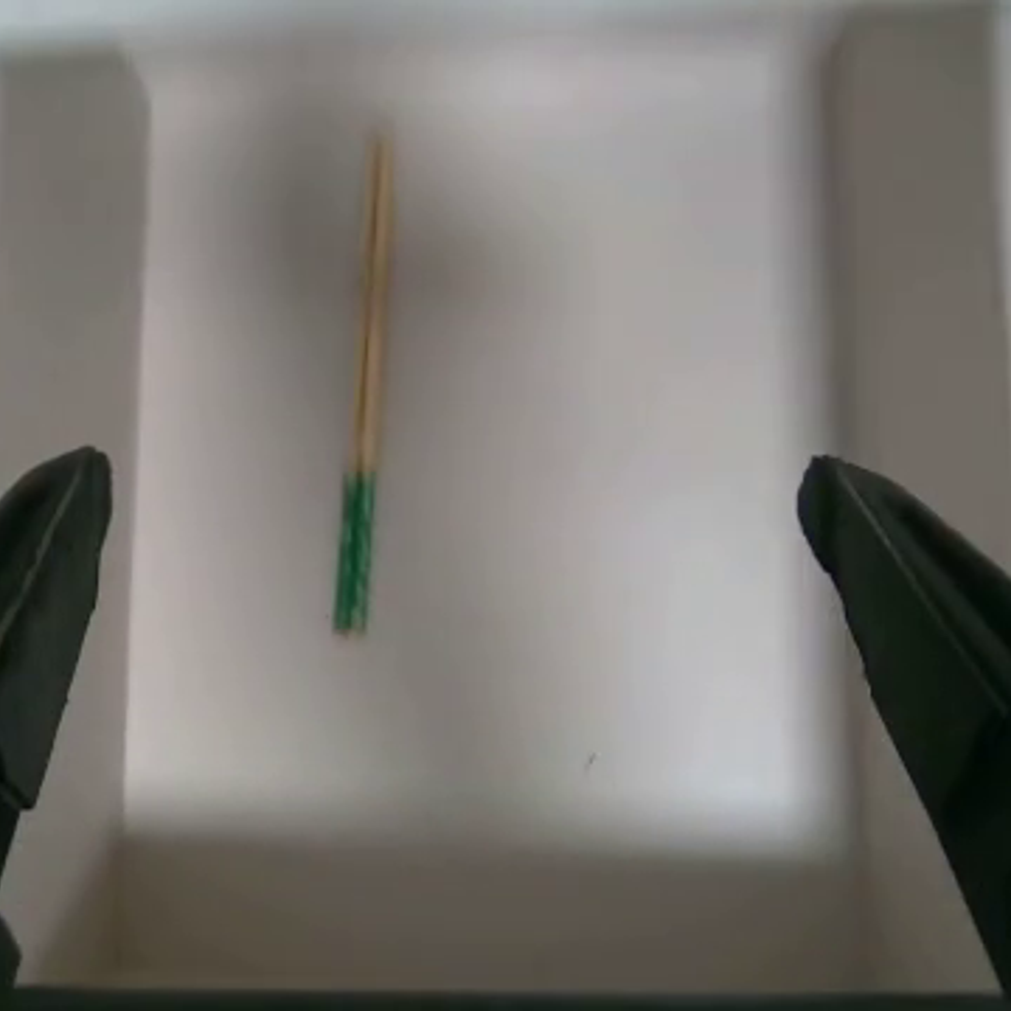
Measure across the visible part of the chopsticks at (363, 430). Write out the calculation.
True size ~ 23.3 cm
Edge pixels: (348, 634), (387, 132)
Apparent size = sqrt((387 - 348)**2 + (634 - 132)**2) = 504 px
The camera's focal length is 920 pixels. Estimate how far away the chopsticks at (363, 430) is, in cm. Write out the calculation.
Depth = focal length * true size / apparent size = 920 * 23.3 / 504 = 42.5 cm
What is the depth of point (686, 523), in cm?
39.7
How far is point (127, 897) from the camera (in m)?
0.406
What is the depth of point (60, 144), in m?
0.356
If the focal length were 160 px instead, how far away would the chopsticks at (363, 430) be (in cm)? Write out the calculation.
Depth = focal length * true size / apparent size = 160 * 23.3 / 504 = 7.4 cm
